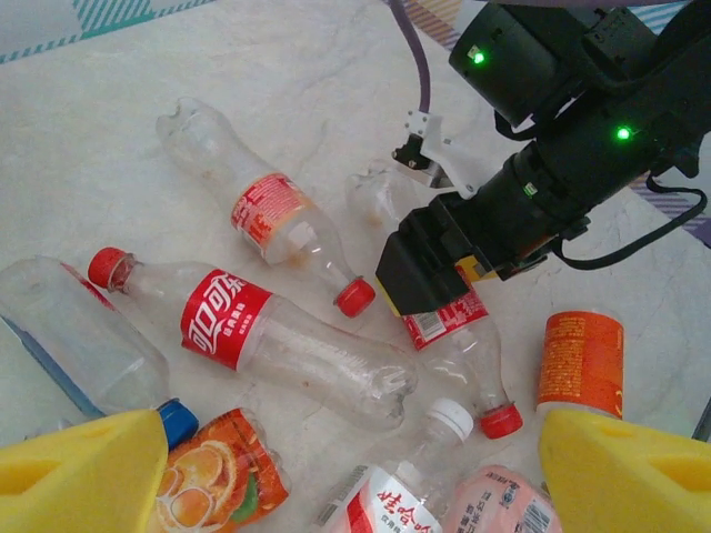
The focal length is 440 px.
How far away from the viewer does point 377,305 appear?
0.379 meters

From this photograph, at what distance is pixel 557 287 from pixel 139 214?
1.299 ft

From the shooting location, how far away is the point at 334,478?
30.5cm

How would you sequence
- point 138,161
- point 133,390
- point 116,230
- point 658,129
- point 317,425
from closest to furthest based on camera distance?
point 658,129 < point 133,390 < point 317,425 < point 116,230 < point 138,161

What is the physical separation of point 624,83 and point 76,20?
553 millimetres

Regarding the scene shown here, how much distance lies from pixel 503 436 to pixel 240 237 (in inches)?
10.83

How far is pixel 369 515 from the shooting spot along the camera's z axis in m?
0.242

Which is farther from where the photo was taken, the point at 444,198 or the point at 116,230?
the point at 116,230

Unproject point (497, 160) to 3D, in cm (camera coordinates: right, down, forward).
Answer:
(17.1, -12.4, 50.2)

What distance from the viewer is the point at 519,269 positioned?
0.975 ft

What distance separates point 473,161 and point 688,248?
1.130ft

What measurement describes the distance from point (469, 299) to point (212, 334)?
0.611 ft

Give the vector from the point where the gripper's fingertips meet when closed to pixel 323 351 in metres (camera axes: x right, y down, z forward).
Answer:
(-0.018, 0.021, 0.203)

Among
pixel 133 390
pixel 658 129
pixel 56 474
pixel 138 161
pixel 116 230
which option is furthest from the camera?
pixel 138 161

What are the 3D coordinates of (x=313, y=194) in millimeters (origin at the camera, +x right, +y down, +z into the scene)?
(-35, -71, 427)

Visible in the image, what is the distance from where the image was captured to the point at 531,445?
341 millimetres

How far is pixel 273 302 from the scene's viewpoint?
302 millimetres

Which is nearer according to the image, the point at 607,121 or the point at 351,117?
the point at 607,121

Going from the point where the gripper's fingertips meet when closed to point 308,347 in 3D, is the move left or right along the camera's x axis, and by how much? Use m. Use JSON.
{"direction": "left", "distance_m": 0.028}

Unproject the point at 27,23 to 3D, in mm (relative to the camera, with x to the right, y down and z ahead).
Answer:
(-339, -257, 455)

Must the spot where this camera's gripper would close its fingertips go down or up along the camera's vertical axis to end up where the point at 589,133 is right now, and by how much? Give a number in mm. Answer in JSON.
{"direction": "up", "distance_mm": 103}

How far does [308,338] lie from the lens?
0.977 ft

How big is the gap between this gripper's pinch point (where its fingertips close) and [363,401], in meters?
0.201

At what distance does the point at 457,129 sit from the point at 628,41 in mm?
320

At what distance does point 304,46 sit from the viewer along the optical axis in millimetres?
544

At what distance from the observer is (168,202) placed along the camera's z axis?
393 mm

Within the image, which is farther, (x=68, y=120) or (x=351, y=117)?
(x=351, y=117)
